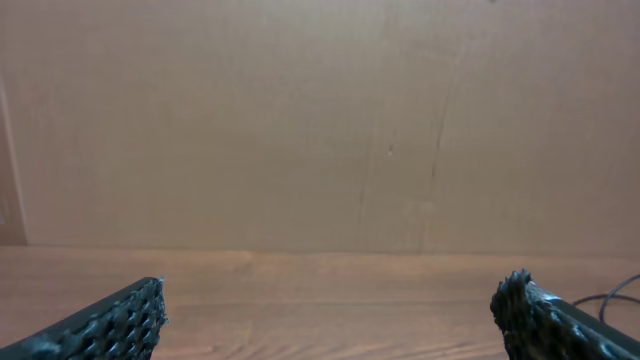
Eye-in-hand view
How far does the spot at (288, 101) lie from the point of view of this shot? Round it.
61 centimeters
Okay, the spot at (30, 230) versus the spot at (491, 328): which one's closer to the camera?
the spot at (491, 328)
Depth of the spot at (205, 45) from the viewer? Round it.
57 centimeters
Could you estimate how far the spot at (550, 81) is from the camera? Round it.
64 centimeters
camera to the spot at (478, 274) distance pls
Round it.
66 centimeters
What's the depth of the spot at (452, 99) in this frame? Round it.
64 centimeters
